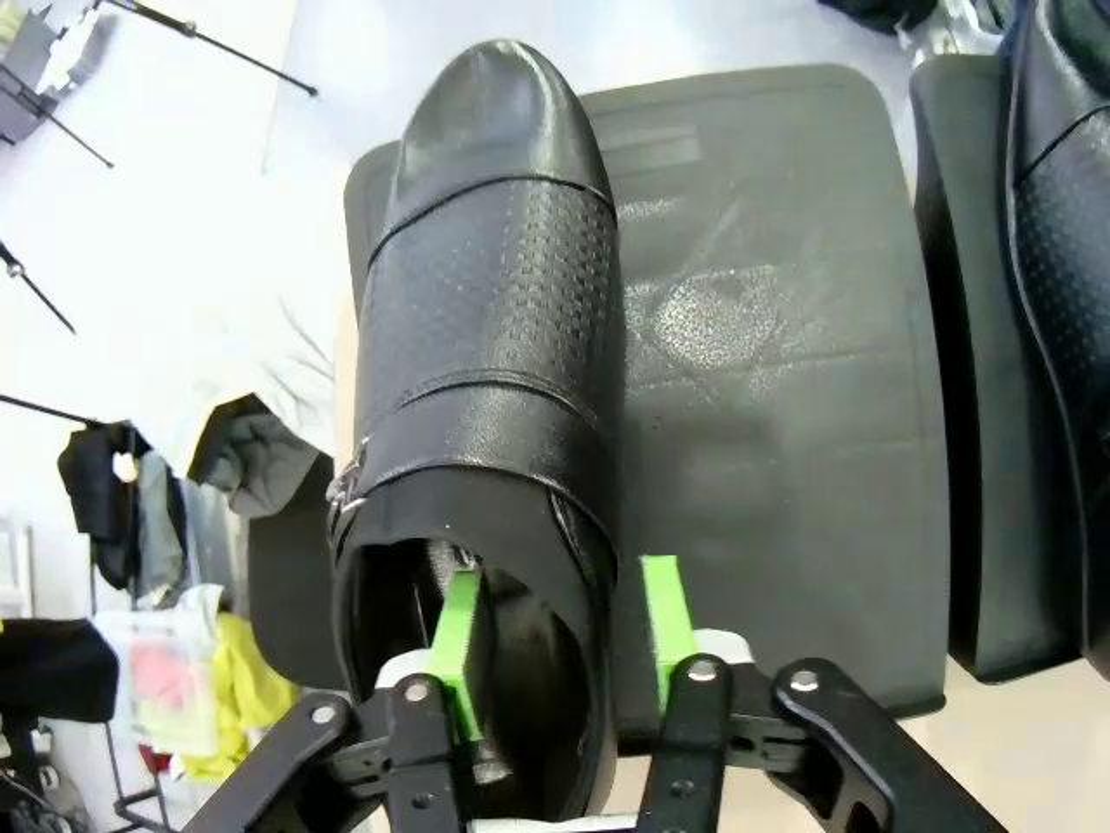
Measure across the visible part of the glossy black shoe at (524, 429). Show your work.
True span ~ 7.2 cm
Opposite edges: (357, 426), (617, 432)
Apparent span = sqrt((617 - 357)**2 + (432 - 426)**2) = 260 px
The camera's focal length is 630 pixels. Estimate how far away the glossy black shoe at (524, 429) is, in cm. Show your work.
Distance from the camera = focal length * true span / apparent span = 630 * 7.2 / 260 = 17.4 cm
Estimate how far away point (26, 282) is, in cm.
174.1
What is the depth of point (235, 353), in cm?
70.1
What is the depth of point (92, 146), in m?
1.782
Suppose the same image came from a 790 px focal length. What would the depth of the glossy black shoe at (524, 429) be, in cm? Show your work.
Distance from the camera = focal length * true span / apparent span = 790 * 7.2 / 260 = 21.9 cm
